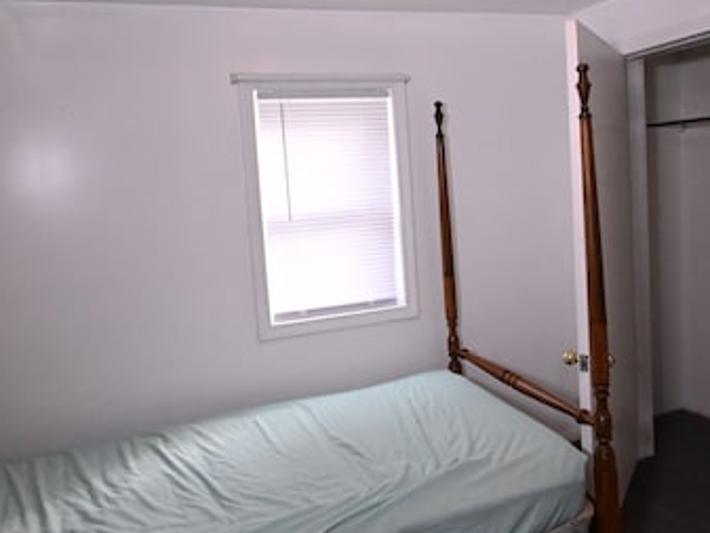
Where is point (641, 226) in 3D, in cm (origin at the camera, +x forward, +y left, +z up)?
(294, -145, 21)

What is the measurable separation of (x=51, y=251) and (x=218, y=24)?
1.16 metres

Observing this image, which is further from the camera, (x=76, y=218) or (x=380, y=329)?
(x=380, y=329)

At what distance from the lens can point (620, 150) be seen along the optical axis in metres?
2.51

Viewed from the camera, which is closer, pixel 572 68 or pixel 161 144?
pixel 572 68

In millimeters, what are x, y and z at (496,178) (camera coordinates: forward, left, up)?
(3039, -735, 461)

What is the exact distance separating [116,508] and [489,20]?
8.64ft

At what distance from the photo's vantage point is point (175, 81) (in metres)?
2.55

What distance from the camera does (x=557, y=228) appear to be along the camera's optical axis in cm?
317

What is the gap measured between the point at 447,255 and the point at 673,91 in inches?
66.3

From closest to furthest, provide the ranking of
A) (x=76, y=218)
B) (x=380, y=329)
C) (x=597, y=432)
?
1. (x=597, y=432)
2. (x=76, y=218)
3. (x=380, y=329)

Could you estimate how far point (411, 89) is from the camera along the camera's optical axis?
2862mm

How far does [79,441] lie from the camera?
259cm

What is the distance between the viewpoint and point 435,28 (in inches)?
113

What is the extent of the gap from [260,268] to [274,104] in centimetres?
74

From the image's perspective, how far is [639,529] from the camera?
2.48 m

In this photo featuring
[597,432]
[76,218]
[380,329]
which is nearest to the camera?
[597,432]

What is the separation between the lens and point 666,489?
9.02ft

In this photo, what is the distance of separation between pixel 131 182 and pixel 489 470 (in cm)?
179

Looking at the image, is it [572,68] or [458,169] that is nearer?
[572,68]

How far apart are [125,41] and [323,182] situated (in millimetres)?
1008

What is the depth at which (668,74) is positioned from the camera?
10.6 ft

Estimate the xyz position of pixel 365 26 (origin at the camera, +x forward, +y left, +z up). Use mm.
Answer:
(2764, -56, 1131)
